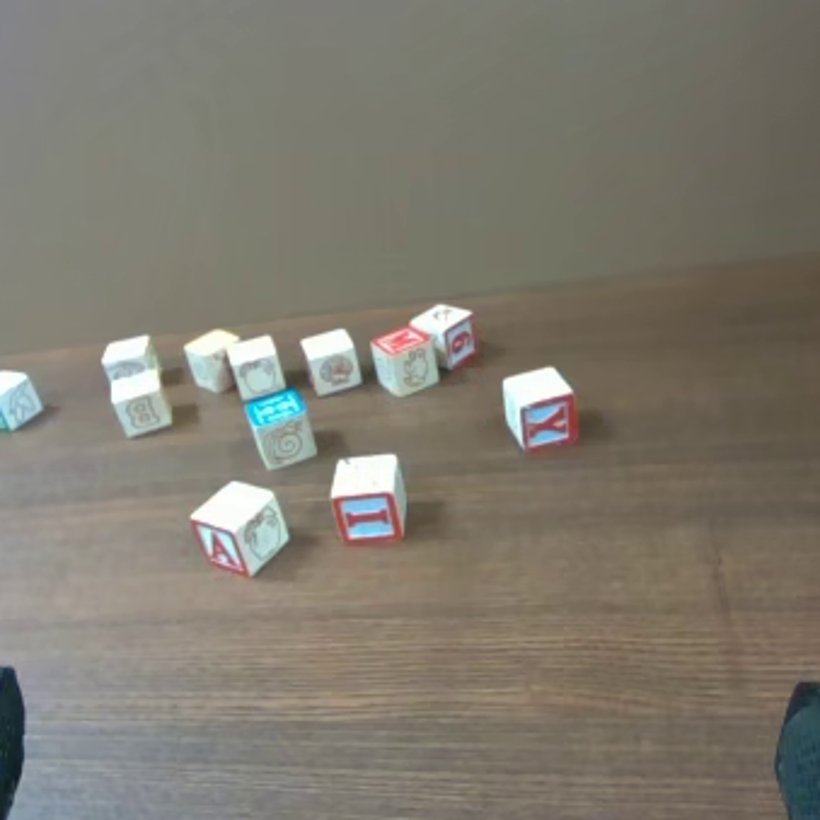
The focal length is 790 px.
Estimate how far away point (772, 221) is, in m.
0.546
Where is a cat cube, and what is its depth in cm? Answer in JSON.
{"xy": [8, 402], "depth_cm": 53.4}
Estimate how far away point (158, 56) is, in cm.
52.7
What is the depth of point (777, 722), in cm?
25.9
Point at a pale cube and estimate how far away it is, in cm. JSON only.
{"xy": [330, 347], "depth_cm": 49.8}
